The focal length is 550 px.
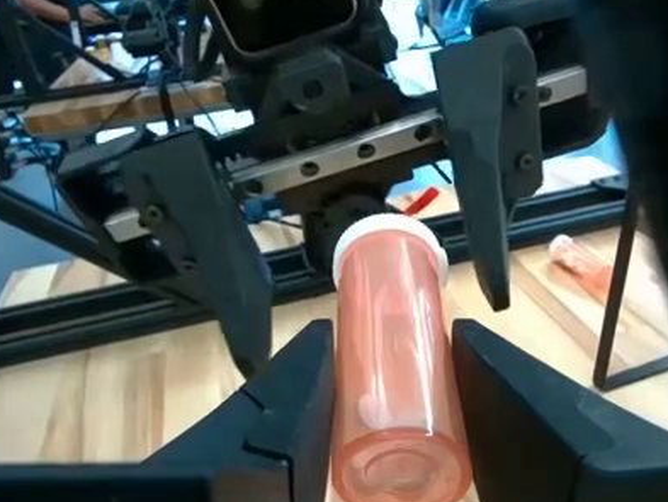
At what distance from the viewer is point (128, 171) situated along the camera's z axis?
168 millimetres

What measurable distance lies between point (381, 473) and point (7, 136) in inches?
62.73

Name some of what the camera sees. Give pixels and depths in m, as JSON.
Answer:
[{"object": "pinkish-orange medicine bottle", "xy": [391, 370], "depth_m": 0.087}]

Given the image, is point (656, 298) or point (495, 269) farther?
point (656, 298)

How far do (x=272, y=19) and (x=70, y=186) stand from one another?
0.284ft

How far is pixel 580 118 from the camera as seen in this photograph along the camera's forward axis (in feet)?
0.618

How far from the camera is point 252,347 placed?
5.17 inches

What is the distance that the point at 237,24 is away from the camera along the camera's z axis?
0.560 feet

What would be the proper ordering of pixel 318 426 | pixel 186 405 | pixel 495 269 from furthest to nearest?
pixel 186 405 → pixel 495 269 → pixel 318 426

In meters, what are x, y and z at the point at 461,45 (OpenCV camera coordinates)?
(0.036, -0.057, 0.152)

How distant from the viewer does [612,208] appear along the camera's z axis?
58.7 centimetres

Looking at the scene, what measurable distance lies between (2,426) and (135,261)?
1.033 feet

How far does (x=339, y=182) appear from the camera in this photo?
19.7cm

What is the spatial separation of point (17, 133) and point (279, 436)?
5.229ft

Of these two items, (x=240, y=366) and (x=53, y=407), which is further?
(x=53, y=407)

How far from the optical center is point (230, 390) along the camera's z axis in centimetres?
43.7

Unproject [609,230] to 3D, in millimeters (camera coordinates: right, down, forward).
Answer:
(296, -22, 577)

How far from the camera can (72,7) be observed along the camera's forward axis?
206.6cm
